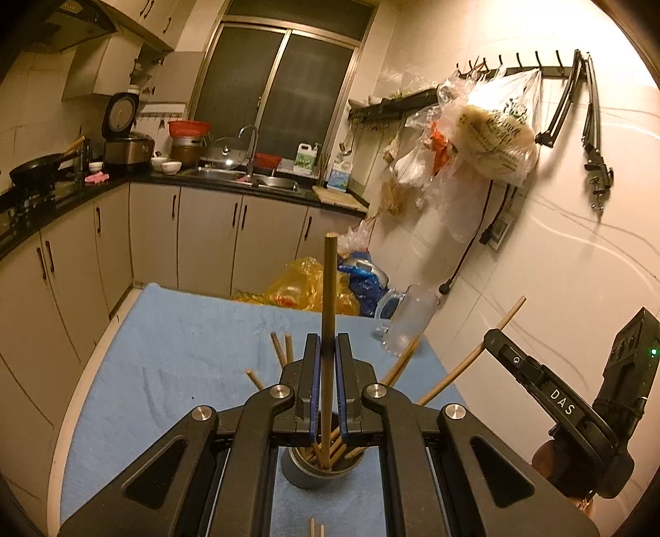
please estimate depth for the dark chopstick at pixel [328, 326]
(in millimeters)
Roughly 115 millimeters.
How much greater is the camera distance to the spot at [187, 199] than to the blue cloth at pixel [185, 351]? (in millimeters)
Roughly 804 millimeters.
Between the spot at [190, 404] and the cup at pixel [319, 474], which is at greater depth?
The spot at [190, 404].
Work out whether the spot at [527, 198] or the spot at [249, 199] is the more distant one.
The spot at [249, 199].
